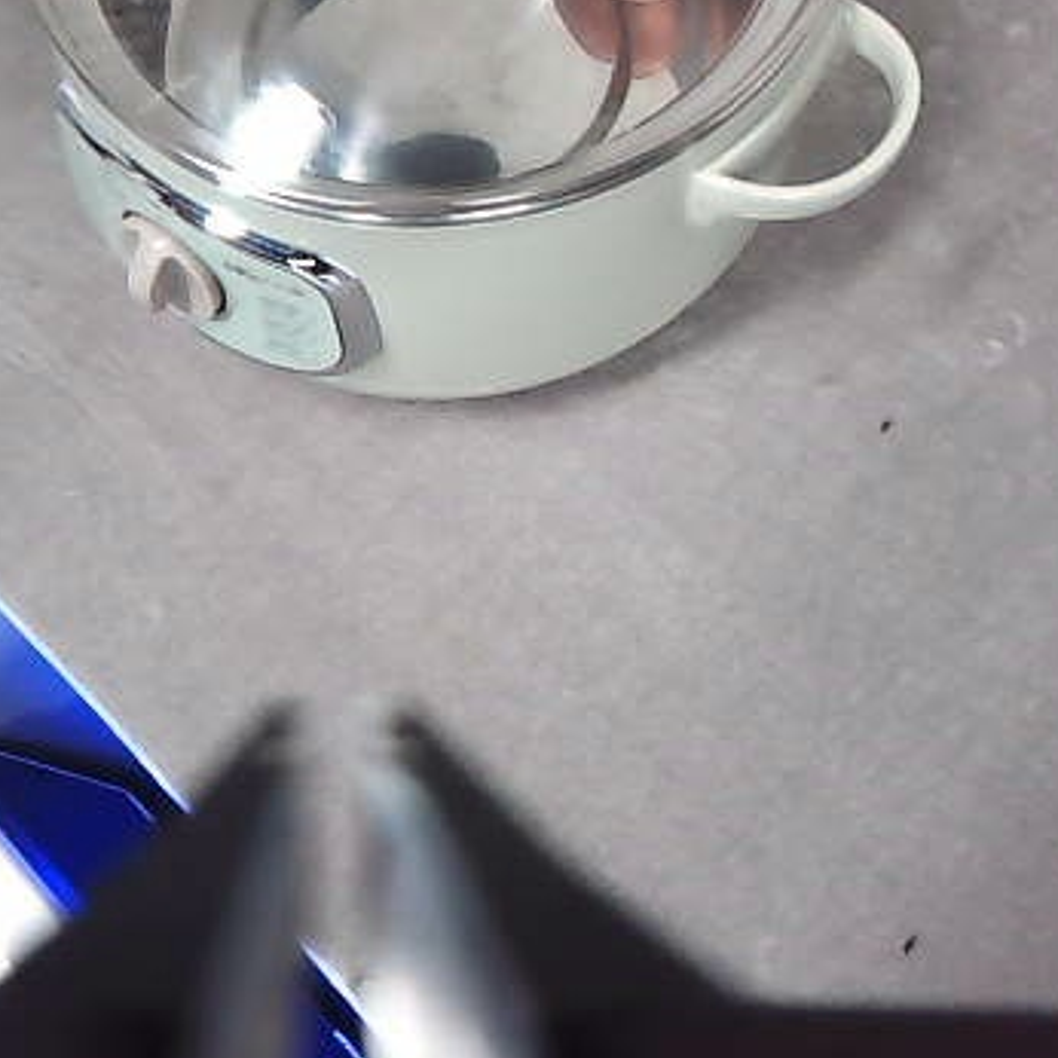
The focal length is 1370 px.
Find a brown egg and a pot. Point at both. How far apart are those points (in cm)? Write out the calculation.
Brown egg: at (594, 13), depth ~ 47.8 cm
Pot: at (374, 148), depth ~ 49.3 cm
Offset in the image plane ~ 8.7 cm
Depth offset = 49.3 - 47.8 = 1.5 cm
Total distance = sqrt(offset in the image plane**2 + depth offset**2) = sqrt(8.7**2 + 1.5**2) = 8.8 cm
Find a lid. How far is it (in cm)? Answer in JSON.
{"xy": [356, 44], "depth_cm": 50.9}
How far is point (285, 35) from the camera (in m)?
0.51
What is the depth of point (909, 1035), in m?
0.06
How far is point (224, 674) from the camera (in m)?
0.46
